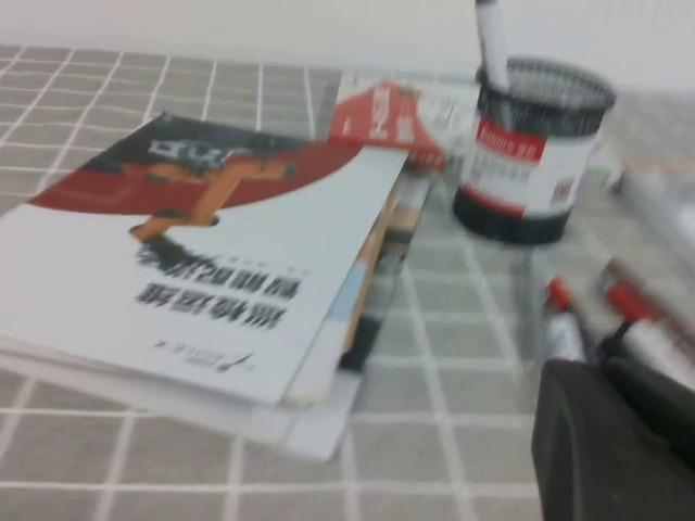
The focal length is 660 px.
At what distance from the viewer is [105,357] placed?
0.987 feet

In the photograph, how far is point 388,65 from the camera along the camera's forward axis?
76.2 centimetres

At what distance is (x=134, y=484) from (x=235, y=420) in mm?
48

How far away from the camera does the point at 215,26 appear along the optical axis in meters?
0.727

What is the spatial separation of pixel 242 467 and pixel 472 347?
0.146 metres

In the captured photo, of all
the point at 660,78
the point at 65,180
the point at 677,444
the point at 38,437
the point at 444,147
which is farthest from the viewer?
the point at 660,78

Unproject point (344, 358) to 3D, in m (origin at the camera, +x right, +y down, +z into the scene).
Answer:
(0.002, 0.045, 0.334)

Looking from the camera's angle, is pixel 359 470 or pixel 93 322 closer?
pixel 359 470

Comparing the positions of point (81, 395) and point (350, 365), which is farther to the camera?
point (350, 365)

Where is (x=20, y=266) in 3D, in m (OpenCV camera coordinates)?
(-0.173, -0.002, 0.359)

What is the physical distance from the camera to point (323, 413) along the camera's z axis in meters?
0.304

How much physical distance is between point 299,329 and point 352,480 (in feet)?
0.261

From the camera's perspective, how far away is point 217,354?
306mm

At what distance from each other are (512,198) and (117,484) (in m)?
0.302

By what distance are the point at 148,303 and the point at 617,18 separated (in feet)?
2.127

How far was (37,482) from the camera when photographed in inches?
10.31

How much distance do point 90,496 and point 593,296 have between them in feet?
1.019

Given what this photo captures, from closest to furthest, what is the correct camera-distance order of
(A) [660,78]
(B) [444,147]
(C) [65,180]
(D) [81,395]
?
(D) [81,395] → (C) [65,180] → (B) [444,147] → (A) [660,78]

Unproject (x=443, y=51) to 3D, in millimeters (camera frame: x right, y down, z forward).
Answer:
(118, -250, 756)

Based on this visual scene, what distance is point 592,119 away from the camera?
1.359 ft

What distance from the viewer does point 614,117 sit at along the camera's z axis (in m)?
0.706

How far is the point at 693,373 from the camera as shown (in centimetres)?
33.9

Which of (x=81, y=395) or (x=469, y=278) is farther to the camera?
(x=469, y=278)
